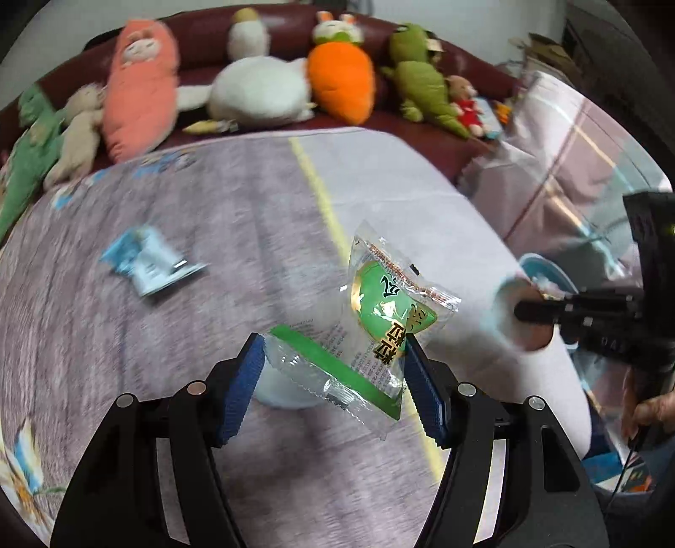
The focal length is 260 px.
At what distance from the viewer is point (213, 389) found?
0.071 metres

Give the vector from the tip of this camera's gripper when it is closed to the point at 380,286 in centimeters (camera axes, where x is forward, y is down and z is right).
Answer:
(-2.1, -3.0, 2.2)

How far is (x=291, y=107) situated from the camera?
500 mm

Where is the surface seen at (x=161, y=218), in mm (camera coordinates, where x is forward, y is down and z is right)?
(276, -71, -216)

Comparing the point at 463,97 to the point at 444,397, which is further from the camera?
the point at 463,97

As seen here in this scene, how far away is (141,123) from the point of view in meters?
0.458

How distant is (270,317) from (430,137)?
2.627ft

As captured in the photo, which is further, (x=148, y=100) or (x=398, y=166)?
(x=148, y=100)

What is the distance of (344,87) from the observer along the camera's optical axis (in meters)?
0.668

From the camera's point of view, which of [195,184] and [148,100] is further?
[148,100]

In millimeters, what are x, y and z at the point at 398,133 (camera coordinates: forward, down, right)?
(725, -453, 218)

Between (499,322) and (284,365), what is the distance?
0.515ft

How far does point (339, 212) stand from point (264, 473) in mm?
286

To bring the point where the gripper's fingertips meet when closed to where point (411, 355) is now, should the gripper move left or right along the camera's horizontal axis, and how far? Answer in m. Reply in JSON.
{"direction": "right", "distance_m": 0.032}

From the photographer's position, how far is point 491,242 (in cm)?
32.8

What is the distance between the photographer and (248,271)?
246mm

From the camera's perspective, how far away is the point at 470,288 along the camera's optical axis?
26.9 cm

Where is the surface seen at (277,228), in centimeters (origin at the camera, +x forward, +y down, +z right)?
(28.7, -5.2, -6.0)

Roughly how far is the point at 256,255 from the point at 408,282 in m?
0.183

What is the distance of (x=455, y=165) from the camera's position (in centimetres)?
63.1

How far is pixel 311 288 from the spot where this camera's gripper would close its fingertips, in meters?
0.118

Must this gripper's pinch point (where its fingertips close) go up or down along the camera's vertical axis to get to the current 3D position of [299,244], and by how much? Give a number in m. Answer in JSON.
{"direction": "up", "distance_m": 0.067}

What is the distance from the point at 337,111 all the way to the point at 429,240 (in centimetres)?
64.2

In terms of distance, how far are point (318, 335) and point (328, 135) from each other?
457 mm

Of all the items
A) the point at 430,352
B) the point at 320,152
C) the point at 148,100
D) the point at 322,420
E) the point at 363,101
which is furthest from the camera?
the point at 363,101

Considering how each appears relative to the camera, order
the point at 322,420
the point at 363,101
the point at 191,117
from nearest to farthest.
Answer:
1. the point at 322,420
2. the point at 191,117
3. the point at 363,101

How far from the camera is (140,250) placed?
19.2 centimetres
